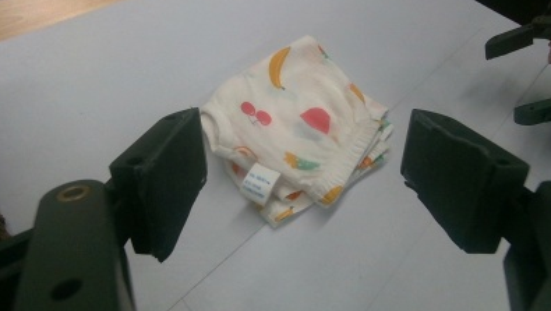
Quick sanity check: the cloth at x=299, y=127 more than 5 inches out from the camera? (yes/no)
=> yes
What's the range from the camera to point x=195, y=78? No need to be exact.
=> around 12 inches
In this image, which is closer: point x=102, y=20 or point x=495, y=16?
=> point x=102, y=20
